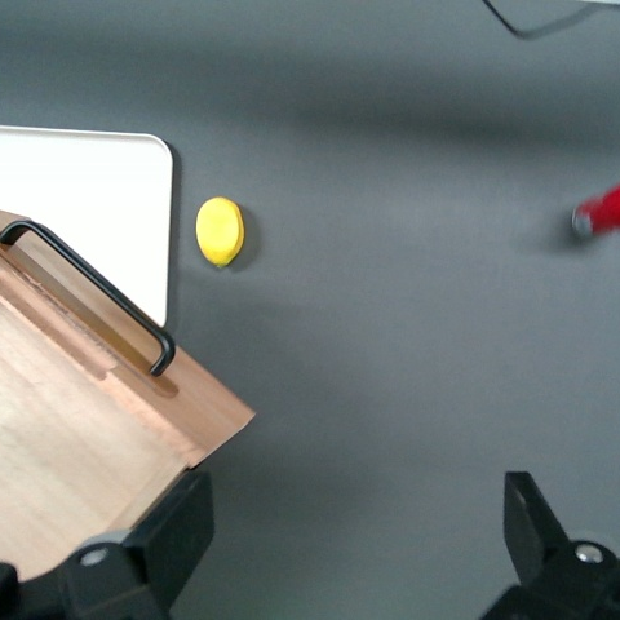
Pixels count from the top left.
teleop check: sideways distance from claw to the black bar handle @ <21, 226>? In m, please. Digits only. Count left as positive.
+0.274
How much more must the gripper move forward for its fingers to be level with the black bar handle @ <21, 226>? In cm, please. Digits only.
23.9
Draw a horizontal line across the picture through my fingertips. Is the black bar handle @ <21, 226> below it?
no
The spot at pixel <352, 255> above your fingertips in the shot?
yes
